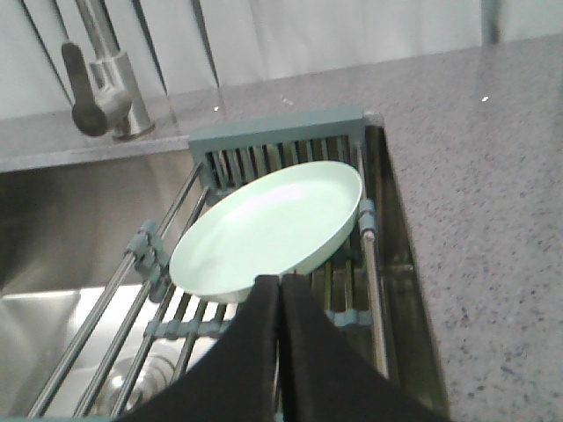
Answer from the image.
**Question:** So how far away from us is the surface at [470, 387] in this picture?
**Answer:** 18.6 centimeters, roughly.

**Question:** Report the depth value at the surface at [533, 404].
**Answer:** I'd estimate 17.4 centimeters.

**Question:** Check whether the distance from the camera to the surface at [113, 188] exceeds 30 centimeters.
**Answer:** yes

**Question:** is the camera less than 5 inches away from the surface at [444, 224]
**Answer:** no

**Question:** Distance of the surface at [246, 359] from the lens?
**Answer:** Approximately 7.6 centimeters.

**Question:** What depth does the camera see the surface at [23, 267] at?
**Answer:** The surface at [23, 267] sits about 62.0 centimeters away.

